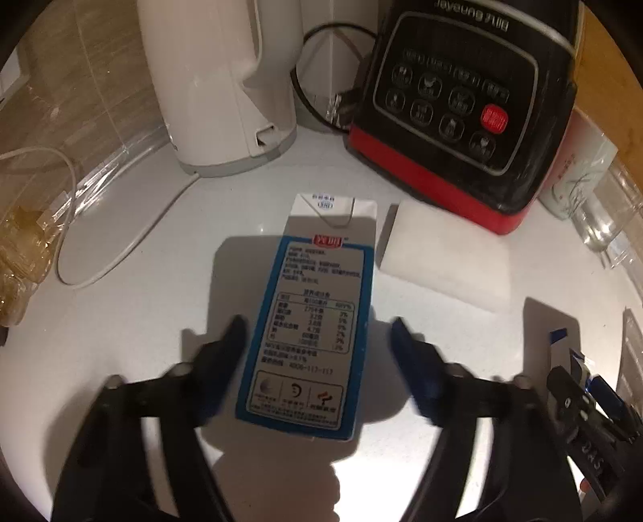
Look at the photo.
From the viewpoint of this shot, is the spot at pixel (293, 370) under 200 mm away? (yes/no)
Yes
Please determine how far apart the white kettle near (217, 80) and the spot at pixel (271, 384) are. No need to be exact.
Approx. 198 mm
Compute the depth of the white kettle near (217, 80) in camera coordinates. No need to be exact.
Approx. 138 mm
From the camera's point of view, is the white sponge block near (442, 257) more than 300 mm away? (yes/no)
No
